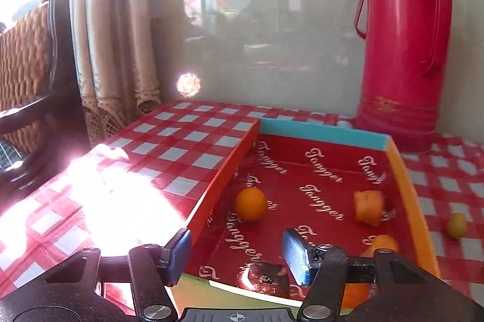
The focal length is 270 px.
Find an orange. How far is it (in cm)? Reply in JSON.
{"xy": [250, 205], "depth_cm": 23.6}
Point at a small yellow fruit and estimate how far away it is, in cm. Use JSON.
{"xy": [456, 228], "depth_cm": 20.1}
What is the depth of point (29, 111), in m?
0.485
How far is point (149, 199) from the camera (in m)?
0.286
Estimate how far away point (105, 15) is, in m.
0.465
